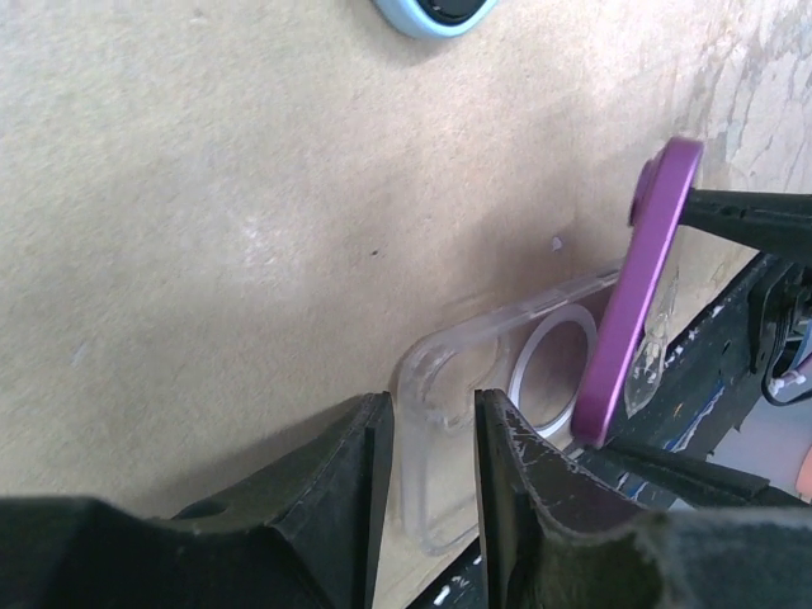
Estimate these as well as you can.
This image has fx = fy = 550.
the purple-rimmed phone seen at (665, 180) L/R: right
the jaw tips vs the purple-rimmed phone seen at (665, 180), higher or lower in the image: lower
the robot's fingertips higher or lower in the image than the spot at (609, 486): higher
